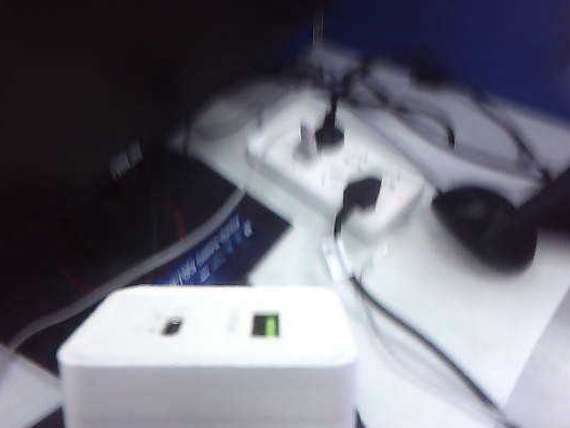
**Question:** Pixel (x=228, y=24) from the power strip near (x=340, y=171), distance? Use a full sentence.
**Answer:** From pixel (x=228, y=24) to the power strip near (x=340, y=171) it is 0.192 meters.

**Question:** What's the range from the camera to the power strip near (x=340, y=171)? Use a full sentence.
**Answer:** From the viewpoint of this photo, the power strip near (x=340, y=171) is 0.509 meters away.

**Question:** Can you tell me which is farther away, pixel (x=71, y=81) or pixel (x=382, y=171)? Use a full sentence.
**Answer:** Ranking pixel (x=71, y=81) and pixel (x=382, y=171) by depth, the farther comes out as pixel (x=382, y=171).

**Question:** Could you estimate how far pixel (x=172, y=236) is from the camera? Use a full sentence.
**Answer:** The scene depth at pixel (x=172, y=236) is 0.472 meters.

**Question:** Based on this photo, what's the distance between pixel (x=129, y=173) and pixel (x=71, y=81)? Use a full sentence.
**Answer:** Pixel (x=129, y=173) and pixel (x=71, y=81) are 0.139 meters apart.

